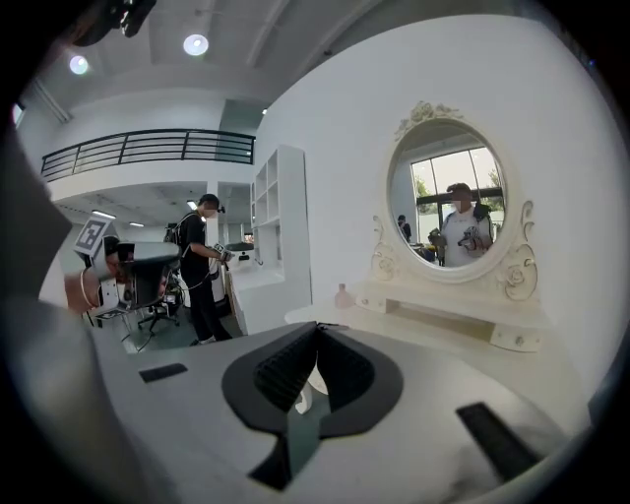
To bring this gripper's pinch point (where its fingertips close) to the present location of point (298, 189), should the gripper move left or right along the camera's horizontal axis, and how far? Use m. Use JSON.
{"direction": "left", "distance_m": 0.146}

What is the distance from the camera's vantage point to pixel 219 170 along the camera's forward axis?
2374 millimetres

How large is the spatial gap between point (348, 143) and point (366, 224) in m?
0.516

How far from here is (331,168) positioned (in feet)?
3.035

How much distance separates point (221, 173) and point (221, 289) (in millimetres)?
2179

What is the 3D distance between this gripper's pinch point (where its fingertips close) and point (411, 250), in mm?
591

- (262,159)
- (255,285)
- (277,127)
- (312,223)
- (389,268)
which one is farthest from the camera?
(262,159)

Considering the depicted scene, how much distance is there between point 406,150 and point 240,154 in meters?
3.452

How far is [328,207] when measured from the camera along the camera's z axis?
3.259ft

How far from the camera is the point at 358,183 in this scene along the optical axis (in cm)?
75.7

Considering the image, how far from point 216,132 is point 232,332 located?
151.03 inches

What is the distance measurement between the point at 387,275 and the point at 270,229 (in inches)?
56.04

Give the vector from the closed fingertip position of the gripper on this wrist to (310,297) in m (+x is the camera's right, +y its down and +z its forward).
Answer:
(-0.052, 0.362, 1.173)

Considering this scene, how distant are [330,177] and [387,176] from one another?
1.525ft

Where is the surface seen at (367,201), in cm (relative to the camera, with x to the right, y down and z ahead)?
(26.1, -25.7, 72.5)

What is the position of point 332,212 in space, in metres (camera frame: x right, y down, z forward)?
(0.099, -0.258, 0.962)

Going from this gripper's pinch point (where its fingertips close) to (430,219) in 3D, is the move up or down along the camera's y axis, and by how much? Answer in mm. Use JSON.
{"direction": "up", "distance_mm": 176}

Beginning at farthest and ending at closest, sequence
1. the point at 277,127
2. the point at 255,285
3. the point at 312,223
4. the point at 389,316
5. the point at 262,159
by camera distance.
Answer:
the point at 262,159 → the point at 277,127 → the point at 312,223 → the point at 255,285 → the point at 389,316

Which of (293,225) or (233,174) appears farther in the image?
(233,174)

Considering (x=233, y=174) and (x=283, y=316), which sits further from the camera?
(x=233, y=174)

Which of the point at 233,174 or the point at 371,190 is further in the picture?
the point at 233,174

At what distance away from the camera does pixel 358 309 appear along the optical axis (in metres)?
0.607

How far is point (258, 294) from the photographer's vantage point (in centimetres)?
100.7

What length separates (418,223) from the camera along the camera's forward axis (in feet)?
1.707

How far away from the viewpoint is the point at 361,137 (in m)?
0.688

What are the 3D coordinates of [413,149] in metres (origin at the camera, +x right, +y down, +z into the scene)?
(0.398, -0.420, 0.477)

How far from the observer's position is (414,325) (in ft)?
1.437
